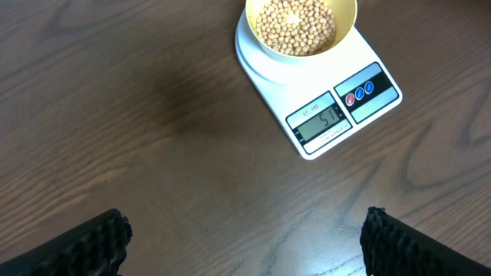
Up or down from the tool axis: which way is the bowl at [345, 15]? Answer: Up.
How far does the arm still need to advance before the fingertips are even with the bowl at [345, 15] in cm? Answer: 24.3 centimeters.
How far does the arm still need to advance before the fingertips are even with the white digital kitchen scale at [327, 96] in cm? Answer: 23.3 centimeters.
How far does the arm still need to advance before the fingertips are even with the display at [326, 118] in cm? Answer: 22.1 centimeters.
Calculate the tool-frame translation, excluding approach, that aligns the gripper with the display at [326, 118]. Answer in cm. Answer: Right: 9.9 centimeters, down: 4.3 centimeters.
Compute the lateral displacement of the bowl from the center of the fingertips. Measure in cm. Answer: Right: 11.2 centimeters.
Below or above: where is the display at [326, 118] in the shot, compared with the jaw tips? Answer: Above.
